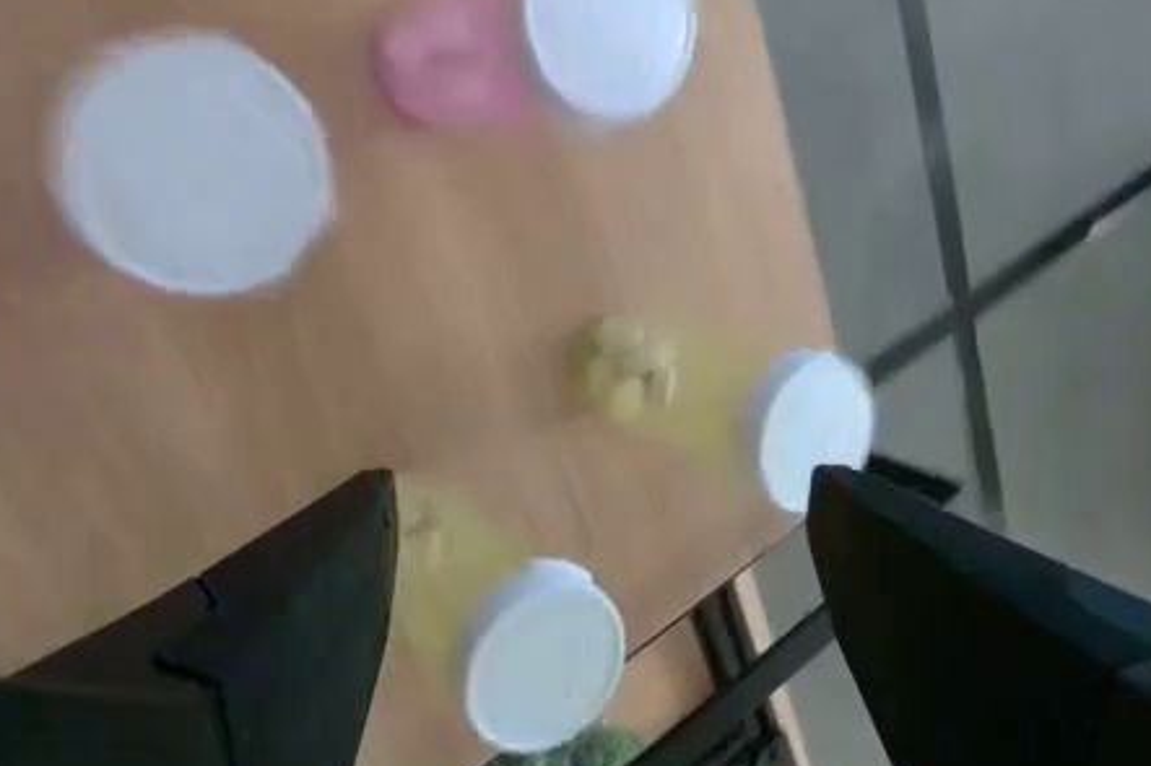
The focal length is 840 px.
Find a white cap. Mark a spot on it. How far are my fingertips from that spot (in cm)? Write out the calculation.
Where the fingertips would meet: pixel (618, 505), depth ≈ 10.9 cm
White cap: pixel (188, 175), depth ≈ 8.5 cm
Ahead = object depth - fingertip depth = 8.5 - 10.9 = -2.4 cm
Right of the fingertips ≈ -4.6 cm
Down from the fingertips ≈ -3.7 cm
Total distance = √(ahead² + right² + down²) = √((-2.4)² + (-4.6)² + (-3.7)²) = 6.4 cm
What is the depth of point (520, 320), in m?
0.177
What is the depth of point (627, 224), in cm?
18.6
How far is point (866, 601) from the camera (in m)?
0.090
